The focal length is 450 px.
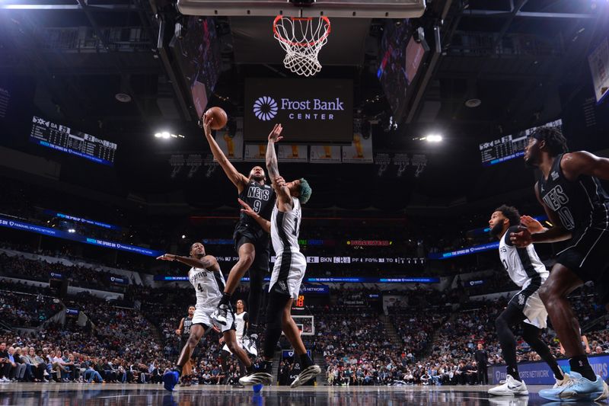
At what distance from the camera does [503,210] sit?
542 centimetres

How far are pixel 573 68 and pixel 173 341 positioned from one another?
73.4 feet

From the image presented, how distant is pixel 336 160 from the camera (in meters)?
17.6

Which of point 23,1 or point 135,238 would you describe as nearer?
point 23,1

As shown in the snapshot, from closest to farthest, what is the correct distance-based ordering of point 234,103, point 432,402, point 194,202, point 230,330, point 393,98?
1. point 432,402
2. point 230,330
3. point 393,98
4. point 234,103
5. point 194,202

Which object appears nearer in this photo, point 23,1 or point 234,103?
point 23,1

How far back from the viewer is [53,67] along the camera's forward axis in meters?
14.2

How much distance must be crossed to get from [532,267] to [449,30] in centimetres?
790

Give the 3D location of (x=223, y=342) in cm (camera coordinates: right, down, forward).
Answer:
(-143, 246, 803)

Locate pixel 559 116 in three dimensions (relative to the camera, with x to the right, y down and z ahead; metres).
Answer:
(10.77, -3.66, 19.16)

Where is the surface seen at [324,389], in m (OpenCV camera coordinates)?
(0.35, 3.20, 7.80)

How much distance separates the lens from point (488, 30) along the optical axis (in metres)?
13.4

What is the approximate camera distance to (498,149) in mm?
18812

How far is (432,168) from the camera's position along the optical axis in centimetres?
2722

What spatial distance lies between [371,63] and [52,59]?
32.2 feet

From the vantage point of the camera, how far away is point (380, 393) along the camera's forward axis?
216 inches

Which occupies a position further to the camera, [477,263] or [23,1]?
[477,263]

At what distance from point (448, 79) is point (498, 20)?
8.64ft

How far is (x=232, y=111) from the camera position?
58.1 ft

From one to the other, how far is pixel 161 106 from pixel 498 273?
2363 cm

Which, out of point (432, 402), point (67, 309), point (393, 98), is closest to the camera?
point (432, 402)

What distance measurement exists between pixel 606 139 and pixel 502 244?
19421mm

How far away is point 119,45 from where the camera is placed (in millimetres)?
12414
